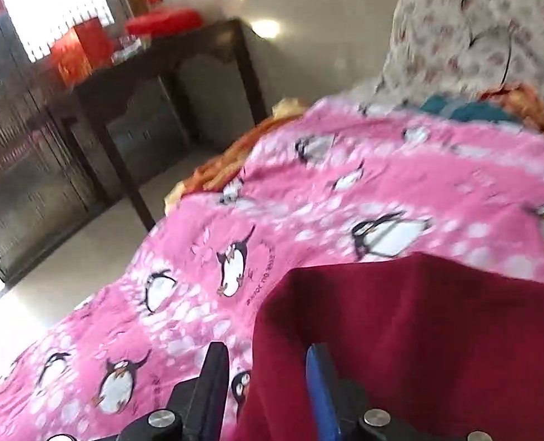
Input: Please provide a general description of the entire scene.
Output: The photo shows a pink penguin-patterned fabric spread over what appears to be a bed or sofa, with a dark red cloth item lying on it near the gripper. Dark gripper fingers are visible along the bottom edge. In the background, a dark table with a red object on top stands on a pale floor.
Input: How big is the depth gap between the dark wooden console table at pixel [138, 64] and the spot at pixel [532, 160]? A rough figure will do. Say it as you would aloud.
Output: one thousand thirteen millimetres
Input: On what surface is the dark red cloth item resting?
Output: It is resting on a pink fabric printed with penguins.
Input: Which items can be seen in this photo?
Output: A dark red cloth item, a pink penguin-patterned fabric, a dark table, a red object on that table, some orange-brown and teal fabric, and dark gripper fingers can be seen.
